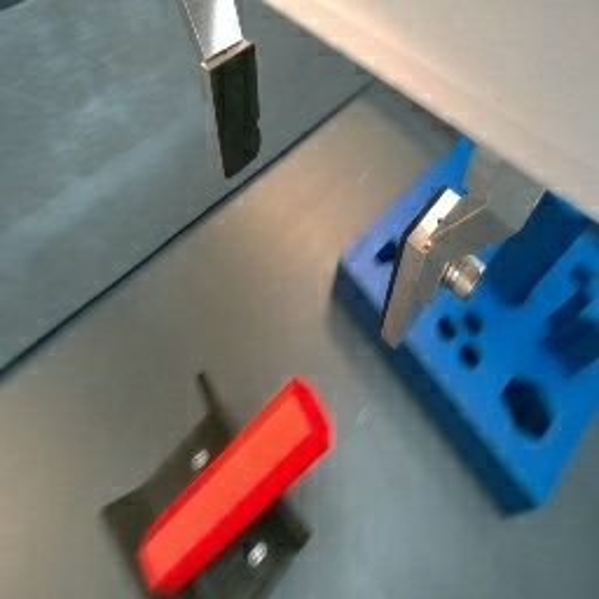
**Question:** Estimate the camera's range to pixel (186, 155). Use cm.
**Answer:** 40.9

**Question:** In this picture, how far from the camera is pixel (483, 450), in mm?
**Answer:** 309

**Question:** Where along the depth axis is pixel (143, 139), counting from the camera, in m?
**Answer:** 0.385

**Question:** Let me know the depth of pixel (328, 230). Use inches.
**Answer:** 17.2

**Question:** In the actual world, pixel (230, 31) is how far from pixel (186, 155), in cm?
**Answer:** 29.1

